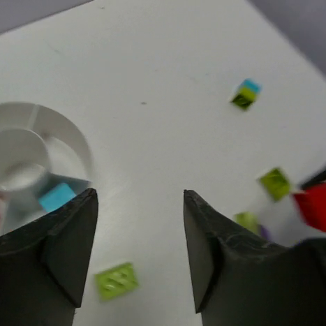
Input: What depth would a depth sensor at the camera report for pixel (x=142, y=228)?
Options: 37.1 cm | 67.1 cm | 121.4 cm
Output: 37.1 cm
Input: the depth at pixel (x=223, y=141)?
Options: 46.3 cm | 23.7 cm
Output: 46.3 cm
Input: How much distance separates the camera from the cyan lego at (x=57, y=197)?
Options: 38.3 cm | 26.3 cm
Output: 26.3 cm
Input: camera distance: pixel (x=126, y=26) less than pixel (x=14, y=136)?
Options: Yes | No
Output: No
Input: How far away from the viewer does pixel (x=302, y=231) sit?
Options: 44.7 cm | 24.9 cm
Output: 44.7 cm
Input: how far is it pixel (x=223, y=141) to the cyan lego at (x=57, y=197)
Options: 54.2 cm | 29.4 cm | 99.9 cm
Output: 29.4 cm
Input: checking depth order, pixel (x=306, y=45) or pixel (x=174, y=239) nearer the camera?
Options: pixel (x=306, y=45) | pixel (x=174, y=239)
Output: pixel (x=174, y=239)
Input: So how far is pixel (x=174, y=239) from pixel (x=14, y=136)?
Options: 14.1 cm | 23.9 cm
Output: 23.9 cm
